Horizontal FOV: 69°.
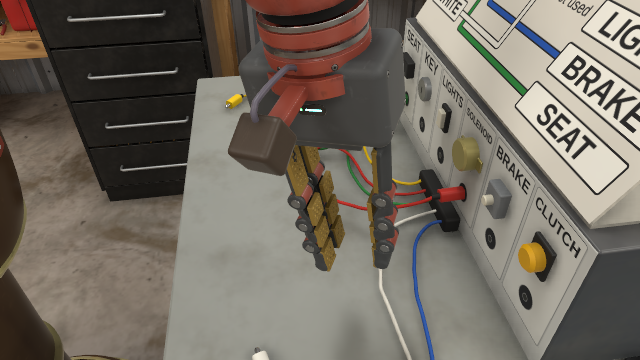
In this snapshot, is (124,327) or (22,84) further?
(22,84)

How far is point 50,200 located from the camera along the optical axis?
6.382 feet

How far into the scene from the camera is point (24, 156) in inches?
86.32

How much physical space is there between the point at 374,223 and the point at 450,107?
25.2 centimetres

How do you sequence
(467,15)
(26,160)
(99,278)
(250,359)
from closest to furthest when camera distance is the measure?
(250,359) < (467,15) < (99,278) < (26,160)

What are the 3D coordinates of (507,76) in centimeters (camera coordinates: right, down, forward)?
(18.4, -10.1, 45.4)

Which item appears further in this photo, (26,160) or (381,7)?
(381,7)

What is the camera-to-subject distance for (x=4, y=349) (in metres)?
0.688

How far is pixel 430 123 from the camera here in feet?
2.019

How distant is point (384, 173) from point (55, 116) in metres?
2.622

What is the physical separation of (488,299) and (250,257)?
261mm

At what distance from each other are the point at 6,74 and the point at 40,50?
87.8 centimetres

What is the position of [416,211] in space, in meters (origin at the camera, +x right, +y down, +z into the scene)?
(0.122, 0.040, 0.586)

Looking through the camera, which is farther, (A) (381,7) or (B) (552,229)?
(A) (381,7)

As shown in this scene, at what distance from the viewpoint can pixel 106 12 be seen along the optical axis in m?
1.458

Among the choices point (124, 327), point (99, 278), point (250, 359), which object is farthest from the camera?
point (99, 278)

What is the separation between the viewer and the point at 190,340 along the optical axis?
17.62 inches

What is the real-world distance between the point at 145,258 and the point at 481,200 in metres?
1.500

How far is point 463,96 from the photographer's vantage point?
1.664ft

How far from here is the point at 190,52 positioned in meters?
1.577

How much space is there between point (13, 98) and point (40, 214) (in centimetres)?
113.9

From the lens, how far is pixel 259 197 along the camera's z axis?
61.0 centimetres

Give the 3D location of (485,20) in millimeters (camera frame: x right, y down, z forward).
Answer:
(183, -176, 513)
